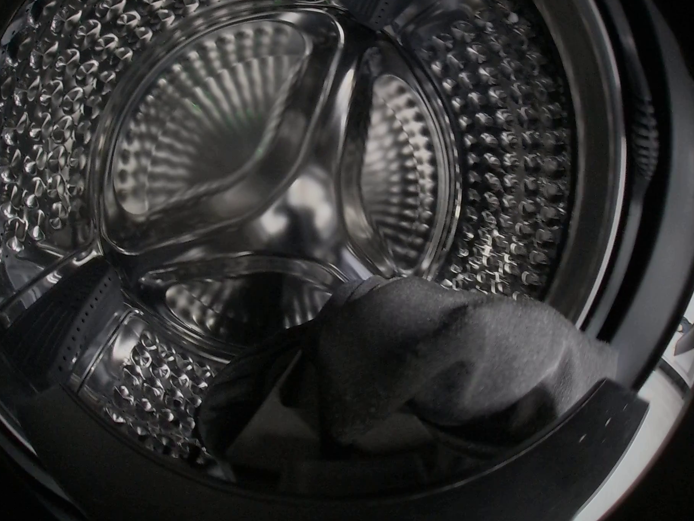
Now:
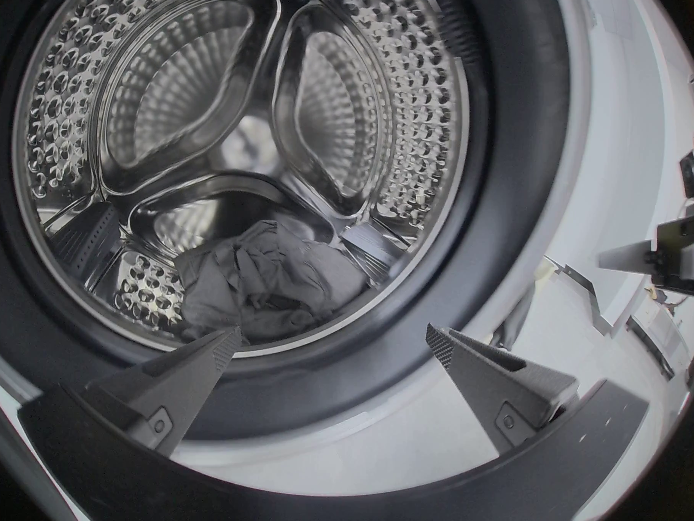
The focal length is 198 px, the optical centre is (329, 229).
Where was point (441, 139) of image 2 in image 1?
[528, 219]
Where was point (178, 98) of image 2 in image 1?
[208, 137]
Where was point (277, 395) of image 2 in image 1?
out of view
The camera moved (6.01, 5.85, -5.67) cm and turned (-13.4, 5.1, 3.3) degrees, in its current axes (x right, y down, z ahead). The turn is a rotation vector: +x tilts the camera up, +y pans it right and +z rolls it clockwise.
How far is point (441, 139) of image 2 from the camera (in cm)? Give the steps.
In image 1: (528, 219)
Lens distortion: too large to triangulate
Estimated depth: about 23.7 cm
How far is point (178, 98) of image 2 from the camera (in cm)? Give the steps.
In image 1: (208, 137)
Lens distortion: too large to triangulate
Estimated depth: about 19.2 cm
